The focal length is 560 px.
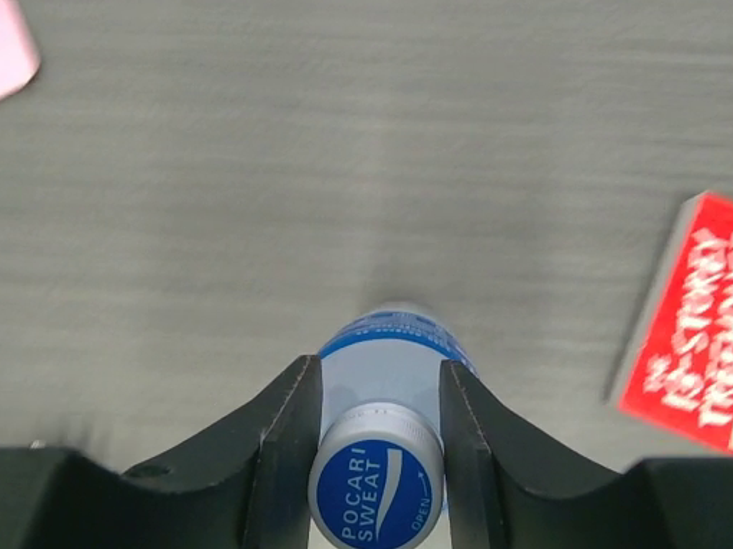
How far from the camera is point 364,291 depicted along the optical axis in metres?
0.33

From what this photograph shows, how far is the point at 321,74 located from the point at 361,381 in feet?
0.82

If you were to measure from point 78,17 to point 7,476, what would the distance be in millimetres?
407

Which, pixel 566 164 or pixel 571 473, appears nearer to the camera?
pixel 571 473

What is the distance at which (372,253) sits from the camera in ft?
1.10

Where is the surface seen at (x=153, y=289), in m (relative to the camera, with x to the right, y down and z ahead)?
(-0.127, 0.009, 0.341)

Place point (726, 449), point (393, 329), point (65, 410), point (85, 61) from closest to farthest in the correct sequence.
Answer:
point (393, 329) < point (726, 449) < point (65, 410) < point (85, 61)

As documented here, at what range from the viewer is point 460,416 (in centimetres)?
10.6

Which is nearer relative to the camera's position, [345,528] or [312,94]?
[345,528]

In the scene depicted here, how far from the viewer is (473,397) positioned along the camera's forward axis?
10.8 cm

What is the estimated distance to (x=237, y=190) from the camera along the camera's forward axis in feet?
1.13

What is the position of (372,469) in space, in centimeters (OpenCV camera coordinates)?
(0.1, 4.2, 11.9)

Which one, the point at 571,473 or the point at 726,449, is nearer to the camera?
the point at 571,473

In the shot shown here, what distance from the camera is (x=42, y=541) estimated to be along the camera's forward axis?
3.5cm

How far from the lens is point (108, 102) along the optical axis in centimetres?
35.8

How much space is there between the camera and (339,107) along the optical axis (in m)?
0.35

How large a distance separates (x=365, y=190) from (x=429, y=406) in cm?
20.9

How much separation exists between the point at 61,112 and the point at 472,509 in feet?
1.20

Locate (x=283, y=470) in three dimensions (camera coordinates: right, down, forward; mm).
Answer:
(-14, 32, 92)

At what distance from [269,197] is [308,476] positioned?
0.25m

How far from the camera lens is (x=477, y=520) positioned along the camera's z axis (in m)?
0.08

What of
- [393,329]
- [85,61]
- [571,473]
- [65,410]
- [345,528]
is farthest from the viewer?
[85,61]

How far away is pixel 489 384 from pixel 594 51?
0.695 ft
